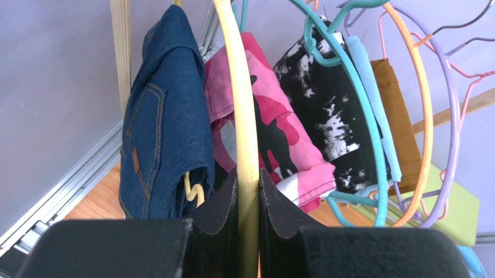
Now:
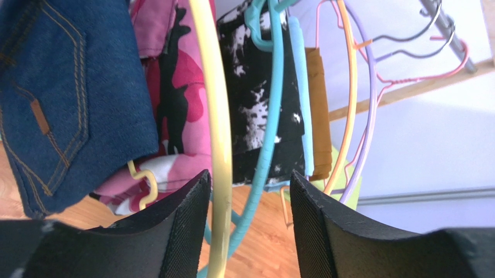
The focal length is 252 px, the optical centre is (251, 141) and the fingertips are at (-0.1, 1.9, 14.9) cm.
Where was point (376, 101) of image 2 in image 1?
[463, 98]
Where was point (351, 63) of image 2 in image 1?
[415, 61]
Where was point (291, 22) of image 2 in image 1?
[351, 40]
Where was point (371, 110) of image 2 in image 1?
[453, 108]
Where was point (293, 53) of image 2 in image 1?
[358, 68]
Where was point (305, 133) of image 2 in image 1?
[384, 137]
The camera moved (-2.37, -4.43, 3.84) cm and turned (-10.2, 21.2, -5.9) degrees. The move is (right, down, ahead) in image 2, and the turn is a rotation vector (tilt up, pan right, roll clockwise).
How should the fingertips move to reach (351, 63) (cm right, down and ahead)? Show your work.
Match in image 1: (415, 61)
Lens distortion: small
With the camera's turn undone = (415, 61) rotated by (10.2, -21.2, 5.9) degrees = (318, 37)
Disparity in x = 318 - 351 = -33 px
Pixels from centre = 318 - 251 = 67 px
Depth = (focal length · move right - pixels from centre · move ahead) / disparity = (252 · (-2.37) - 67 · 3.84) / (-33) = (-597.24 - 257.28) / (-33) = -854.52 / (-33) = 25.9 cm
Right of the camera = (x - centre x) · depth / focal length = (351 - 251) · 25.9 / 252 = 10.3 cm
Down from the camera = (y - centre y) · depth / focal length = (63 - 141) · 25.9 / 252 = -8.0 cm
Offset = (right, down, depth) - fingertips = (10.3, -8.0, 25.9) - (-0.1, 1.9, 14.9) = (10.4, -9.9, 11.0) cm
Between the fingers? no
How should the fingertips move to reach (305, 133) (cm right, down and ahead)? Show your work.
Match in image 1: (384, 137)
Lens distortion: small
With the camera's turn undone = (384, 137) rotated by (10.2, -21.2, 5.9) degrees = (283, 102)
Disparity in y = 102 - 133 = -31 px
Pixels from centre = 102 - 141 = -39 px
Depth = (focal length · move down - pixels from centre · move ahead) / disparity = (252 · (-4.43) - (-39) · 3.84) / (-31) = (-1116.36 - (-149.76)) / (-31) = -966.6 / (-31) = 31.2 cm
Right of the camera = (x - centre x) · depth / focal length = (305 - 251) · 31.2 / 252 = 6.7 cm
Down from the camera = (y - centre y) · depth / focal length = (133 - 141) · 31.2 / 252 = -1.0 cm
Offset = (right, down, depth) - fingertips = (6.7, -1.0, 31.2) - (-0.1, 1.9, 14.9) = (6.8, -2.9, 16.3) cm
Between the fingers? no
